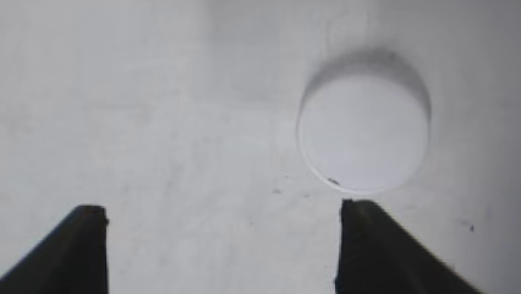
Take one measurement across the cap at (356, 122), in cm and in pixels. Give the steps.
Real span ≈ 3.9 cm
Opposite edges: (296, 122), (429, 122)
Span in pixels = 429 - 296 = 133 px
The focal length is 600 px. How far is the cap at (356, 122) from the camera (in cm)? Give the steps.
Distance = focal length * real span / span in pixels = 600 * 3.9 / 133 = 17.6 cm
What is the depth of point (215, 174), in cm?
20.5
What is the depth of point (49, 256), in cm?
9.5
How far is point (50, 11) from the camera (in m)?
0.20
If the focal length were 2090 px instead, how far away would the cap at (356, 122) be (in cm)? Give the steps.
Distance = focal length * real span / span in pixels = 2090 * 3.9 / 133 = 61.3 cm
